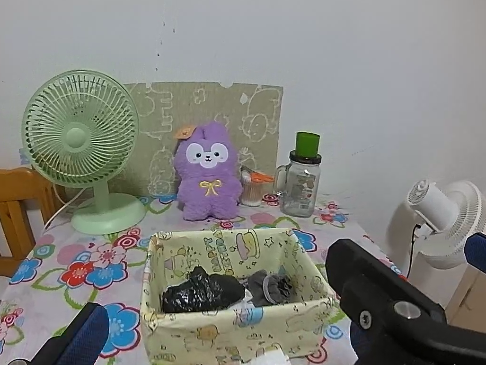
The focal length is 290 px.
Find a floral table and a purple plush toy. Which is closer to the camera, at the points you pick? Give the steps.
Floral table: at (73, 285), depth ~ 41.4 cm
Purple plush toy: at (207, 171), depth ~ 60.2 cm
Comparison: 41.4 < 60.2
Answer: floral table
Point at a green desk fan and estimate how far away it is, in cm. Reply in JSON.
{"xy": [82, 147], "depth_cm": 42.9}
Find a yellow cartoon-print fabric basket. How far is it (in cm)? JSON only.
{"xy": [234, 330], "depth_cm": 26.6}
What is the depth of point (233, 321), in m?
0.26
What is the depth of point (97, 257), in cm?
48.6
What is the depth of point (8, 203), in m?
0.64
